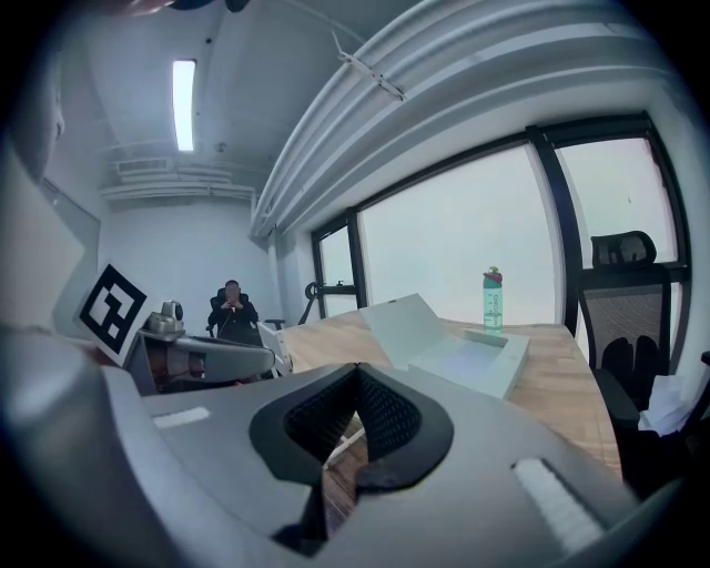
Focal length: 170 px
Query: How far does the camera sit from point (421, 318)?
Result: ~0.63 m.
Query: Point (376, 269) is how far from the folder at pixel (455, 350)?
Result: ~1.22 m.
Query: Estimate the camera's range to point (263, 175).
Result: ~2.52 m.
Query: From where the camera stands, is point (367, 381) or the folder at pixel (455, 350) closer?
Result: Point (367, 381).
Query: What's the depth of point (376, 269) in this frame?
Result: ~1.65 m.
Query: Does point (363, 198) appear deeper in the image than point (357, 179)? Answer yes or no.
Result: Yes.
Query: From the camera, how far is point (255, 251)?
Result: ~2.69 m.
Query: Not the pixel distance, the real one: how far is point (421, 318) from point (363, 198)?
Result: ~1.33 m.
